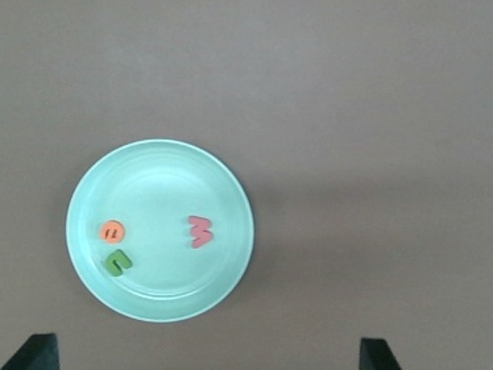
The blue plate @ (160, 213) measures twenty centimetres across.
Judging by eye, the blue plate @ (160, 213) is fifty-six centimetres from the camera.
